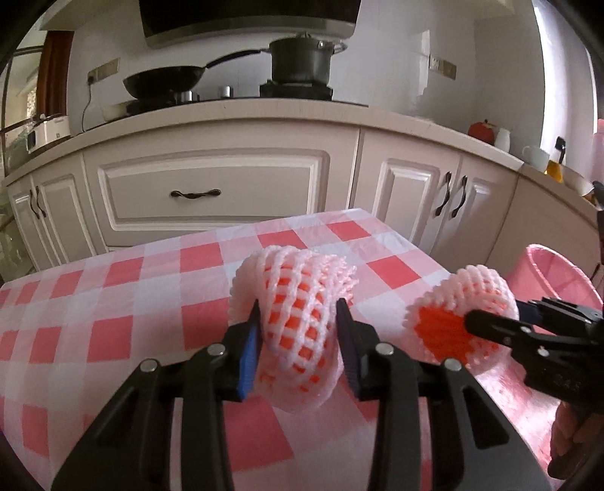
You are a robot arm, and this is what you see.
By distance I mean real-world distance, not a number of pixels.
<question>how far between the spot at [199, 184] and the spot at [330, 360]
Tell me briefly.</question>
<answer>approx 506 mm</answer>
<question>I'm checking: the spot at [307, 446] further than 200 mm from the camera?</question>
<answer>no</answer>
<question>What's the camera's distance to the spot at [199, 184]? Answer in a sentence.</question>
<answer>Its depth is about 491 mm.</answer>
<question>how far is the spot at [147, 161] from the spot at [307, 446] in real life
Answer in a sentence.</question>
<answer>The distance is about 605 mm.</answer>
